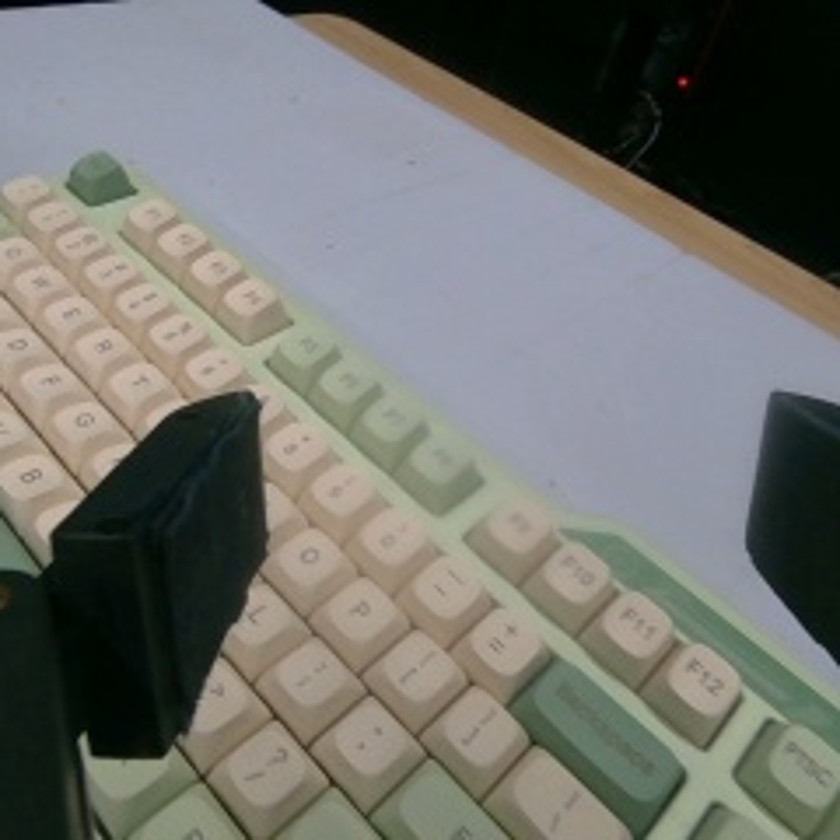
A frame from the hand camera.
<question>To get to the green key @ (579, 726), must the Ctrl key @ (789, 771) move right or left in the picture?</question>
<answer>left</answer>
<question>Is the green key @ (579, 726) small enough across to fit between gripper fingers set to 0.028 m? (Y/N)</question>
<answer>Y</answer>
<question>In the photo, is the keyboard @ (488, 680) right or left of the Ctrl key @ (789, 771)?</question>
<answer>left</answer>
